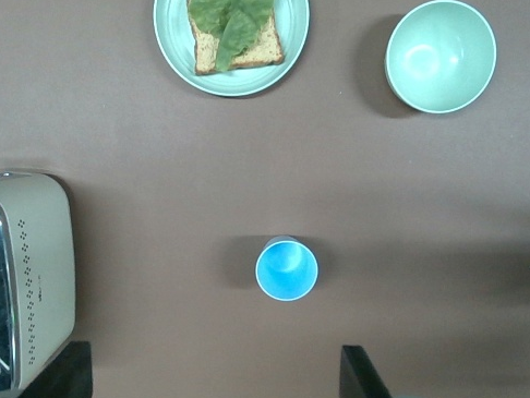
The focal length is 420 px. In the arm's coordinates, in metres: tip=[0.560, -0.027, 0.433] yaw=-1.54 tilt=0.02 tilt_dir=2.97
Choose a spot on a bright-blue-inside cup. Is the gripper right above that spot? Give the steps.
Bright-blue-inside cup: pixel (287, 266)
Spot straight below the gripper: (237, 219)
Error right in the image ≈ 0.069 m
Error up in the image ≈ -0.067 m
Image right, in the arm's axes = (cos(yaw), sin(yaw)) = (cos(-1.54), sin(-1.54)) = (0.031, -1.000)
Image up, in the arm's axes = (-sin(yaw), cos(yaw)) = (1.000, 0.031)
Move = error right × image right + error up × image up = 0.069 × (0.031, -1.000) + (-0.067) × (1.000, 0.031) = (-0.065, -0.071) m
Target = tip + move = (0.560, -0.027) + (-0.065, -0.071) = (0.495, -0.098) m
Length of the move = √((-0.065)² + (-0.071)²) = 0.096 m
Lined up (within 0.02 m)? 0.096 ≥ 0.02, so no
